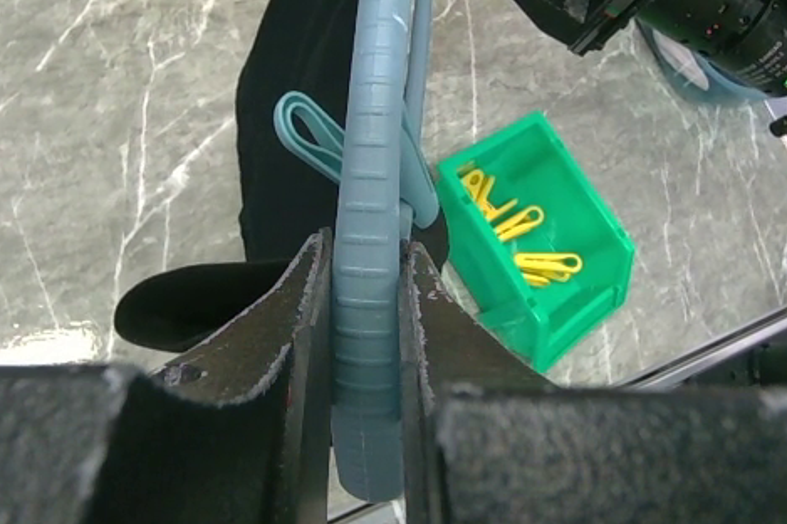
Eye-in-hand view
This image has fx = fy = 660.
Operator: Estimate the camera's range to the blue clip located at 323,153.
A) 18 cm
B) 10 cm
Robot: A)
Operator: Longest side of the green bin — how long?
A) 35 cm
B) 18 cm
C) 69 cm
Robot: B)
Operator: how wide would u say the green bin is
A) 13 cm
B) 26 cm
C) 53 cm
Robot: A)
